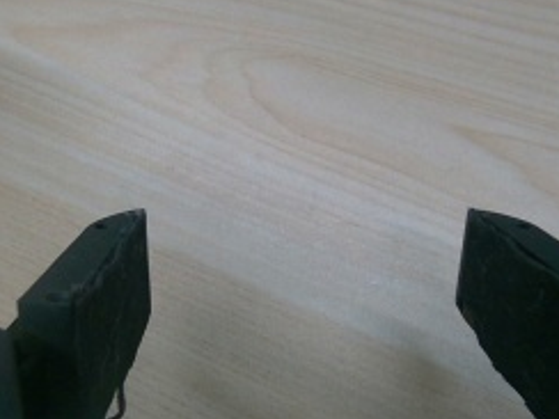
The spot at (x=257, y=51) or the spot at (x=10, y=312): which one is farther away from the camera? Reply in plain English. It's the spot at (x=257, y=51).
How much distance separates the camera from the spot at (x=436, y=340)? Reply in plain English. 11.7 cm.
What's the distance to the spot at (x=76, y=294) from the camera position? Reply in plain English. It's 6.6 cm away.
